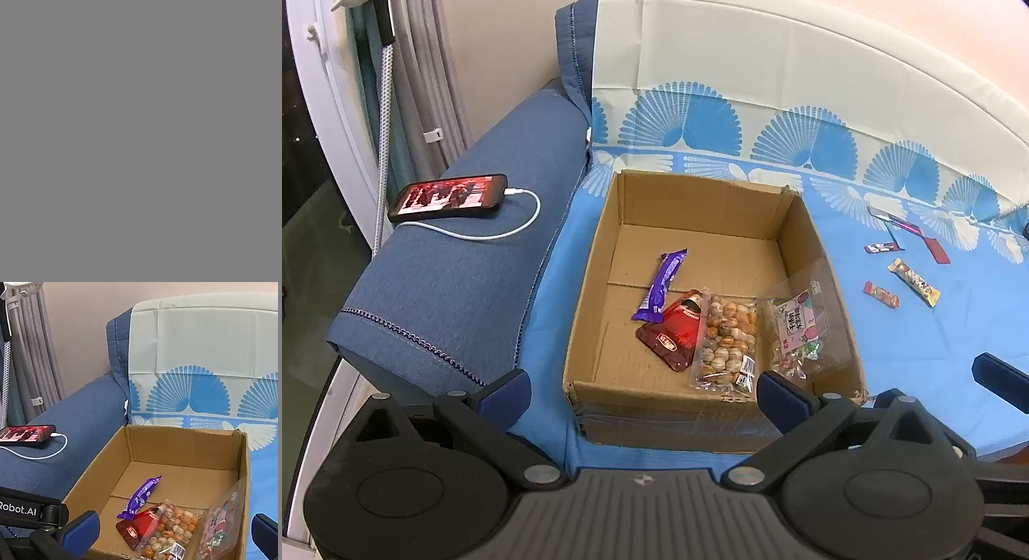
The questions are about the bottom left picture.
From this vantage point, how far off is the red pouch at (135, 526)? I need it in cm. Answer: 43.3 cm
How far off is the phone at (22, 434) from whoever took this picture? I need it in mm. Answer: 549 mm
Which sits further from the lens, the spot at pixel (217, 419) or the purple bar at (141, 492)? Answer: the spot at pixel (217, 419)
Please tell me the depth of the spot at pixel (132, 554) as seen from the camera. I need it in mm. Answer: 386 mm
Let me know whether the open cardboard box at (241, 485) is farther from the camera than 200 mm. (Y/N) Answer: Y
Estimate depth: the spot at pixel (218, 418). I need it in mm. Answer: 791 mm
